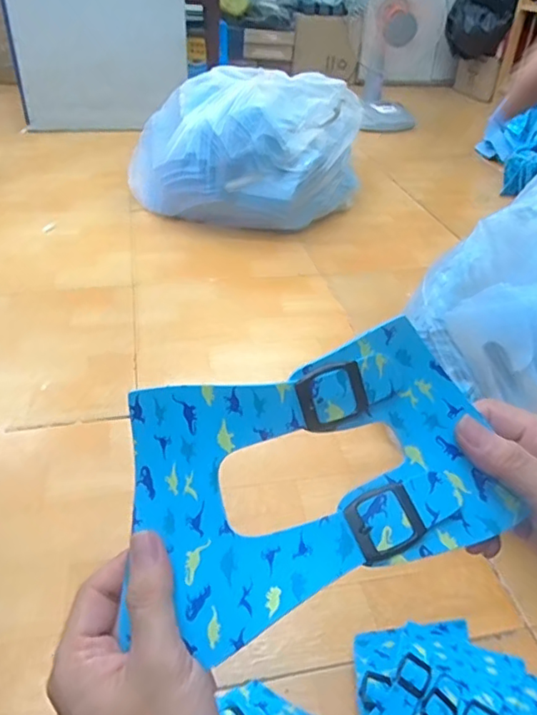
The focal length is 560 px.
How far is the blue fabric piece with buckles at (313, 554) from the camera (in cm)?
26.7
